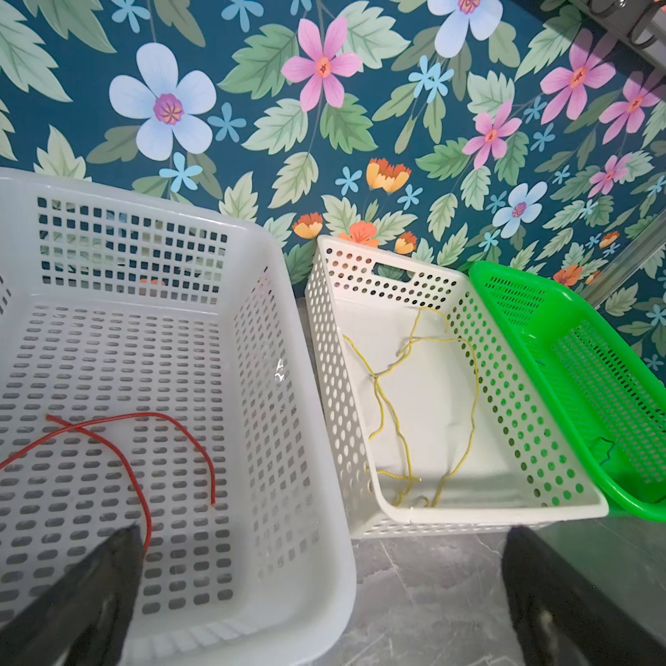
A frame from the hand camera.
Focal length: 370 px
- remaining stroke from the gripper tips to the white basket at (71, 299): 29 centimeters
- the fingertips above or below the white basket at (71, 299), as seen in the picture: below
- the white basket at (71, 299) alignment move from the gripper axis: 26 centimeters left; 5 centimeters down
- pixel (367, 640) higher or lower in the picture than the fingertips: lower
